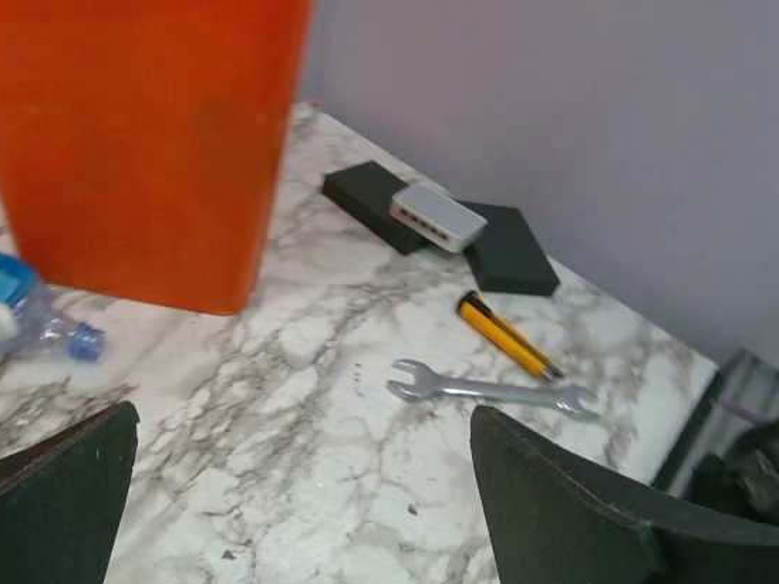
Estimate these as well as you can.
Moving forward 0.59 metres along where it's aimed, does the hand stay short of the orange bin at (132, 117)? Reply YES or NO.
NO

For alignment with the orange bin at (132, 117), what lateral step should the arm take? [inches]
5.4 to the left

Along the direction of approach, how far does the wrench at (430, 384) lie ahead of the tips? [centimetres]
24.2

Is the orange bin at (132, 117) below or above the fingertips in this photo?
above

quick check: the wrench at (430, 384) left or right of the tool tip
right

